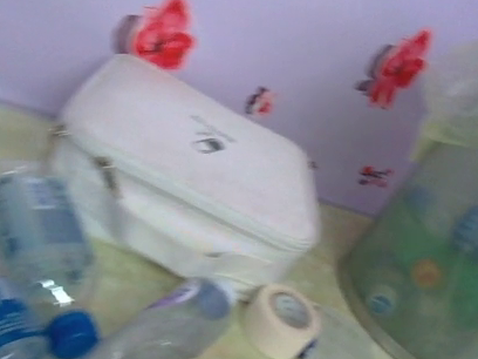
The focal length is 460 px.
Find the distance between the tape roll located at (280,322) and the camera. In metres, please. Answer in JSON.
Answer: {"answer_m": 0.416}
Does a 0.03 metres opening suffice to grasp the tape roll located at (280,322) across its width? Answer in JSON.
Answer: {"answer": false}
